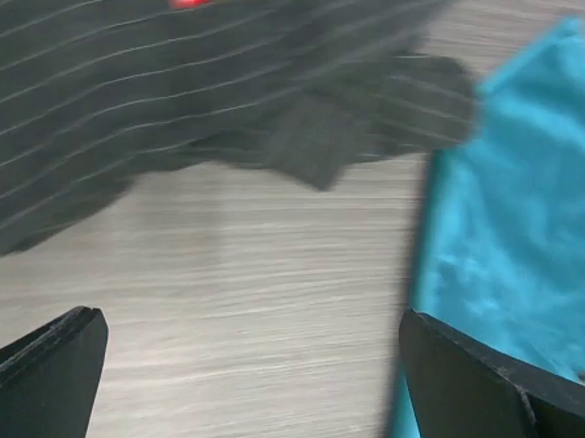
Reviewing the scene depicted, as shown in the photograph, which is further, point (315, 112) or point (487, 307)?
point (487, 307)

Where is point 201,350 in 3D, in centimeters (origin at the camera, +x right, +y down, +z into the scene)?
(-5.4, 7.8, 29.7)

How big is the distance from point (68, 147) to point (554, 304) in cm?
36.2

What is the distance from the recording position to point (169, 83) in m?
0.23

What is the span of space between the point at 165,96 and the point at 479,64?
0.748ft

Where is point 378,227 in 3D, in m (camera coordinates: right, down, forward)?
(0.055, 0.006, 0.337)

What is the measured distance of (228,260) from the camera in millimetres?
300

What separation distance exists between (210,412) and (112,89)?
19.1 centimetres

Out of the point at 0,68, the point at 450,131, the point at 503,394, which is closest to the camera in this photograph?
the point at 503,394

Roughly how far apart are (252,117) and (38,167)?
95 millimetres

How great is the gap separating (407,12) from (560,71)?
0.602 ft

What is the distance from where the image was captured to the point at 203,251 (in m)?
0.29

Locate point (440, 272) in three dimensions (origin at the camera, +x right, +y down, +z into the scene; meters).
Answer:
(0.101, 0.037, 0.357)

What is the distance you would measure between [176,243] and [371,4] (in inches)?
6.20

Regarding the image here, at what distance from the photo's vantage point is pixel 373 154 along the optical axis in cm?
29.8

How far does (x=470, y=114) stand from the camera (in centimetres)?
28.5

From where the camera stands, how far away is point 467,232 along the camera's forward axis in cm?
36.4

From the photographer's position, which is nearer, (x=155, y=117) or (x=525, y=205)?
(x=155, y=117)

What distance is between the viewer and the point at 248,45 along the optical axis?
23.3 centimetres

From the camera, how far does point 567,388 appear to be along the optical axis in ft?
0.29

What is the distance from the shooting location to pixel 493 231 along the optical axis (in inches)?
14.66

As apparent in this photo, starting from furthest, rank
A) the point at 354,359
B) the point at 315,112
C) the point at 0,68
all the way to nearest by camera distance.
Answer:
the point at 354,359, the point at 315,112, the point at 0,68

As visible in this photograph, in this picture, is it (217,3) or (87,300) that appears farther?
(87,300)
